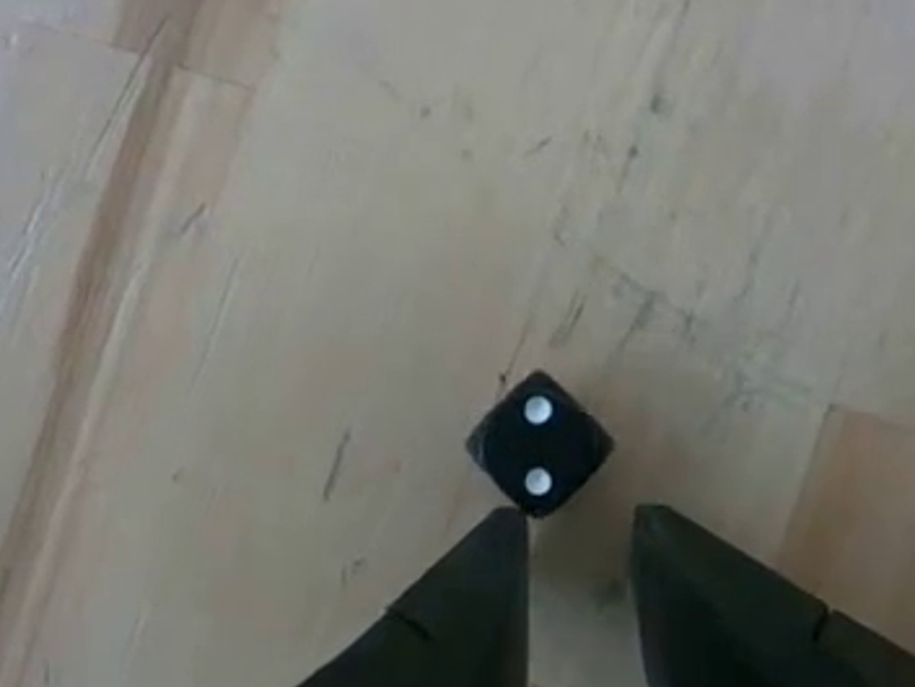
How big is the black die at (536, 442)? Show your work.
True span ≈ 1.4 cm
Opposite edges: (498, 404), (578, 485)
Apparent span = √((578 − 498)² + (485 − 404)²) = 114 px
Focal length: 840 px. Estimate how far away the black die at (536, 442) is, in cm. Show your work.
Distance from the camera = focal length × true span ÷ apparent span = 840 × 1.4 ÷ 114 = 10.3 cm
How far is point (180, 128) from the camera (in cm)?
11.8
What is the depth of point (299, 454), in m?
0.115
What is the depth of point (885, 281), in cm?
11.1
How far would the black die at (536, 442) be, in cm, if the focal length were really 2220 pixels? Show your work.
Distance from the camera = focal length × true span ÷ apparent span = 2220 × 1.4 ÷ 114 = 27.3 cm
